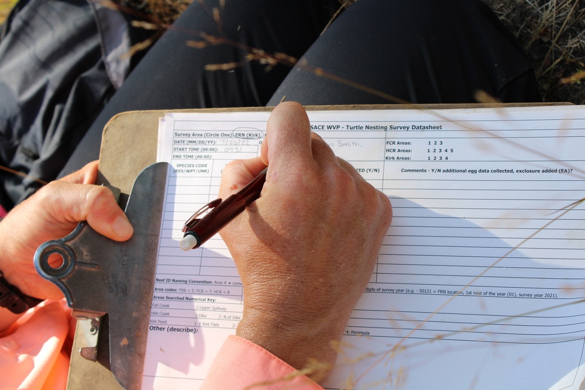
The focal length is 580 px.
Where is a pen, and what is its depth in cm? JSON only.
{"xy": [220, 213], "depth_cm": 29.8}
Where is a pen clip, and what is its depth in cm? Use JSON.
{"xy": [200, 214], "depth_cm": 32.4}
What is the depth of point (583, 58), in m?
0.441
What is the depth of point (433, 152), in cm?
35.8
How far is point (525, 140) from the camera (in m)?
0.348
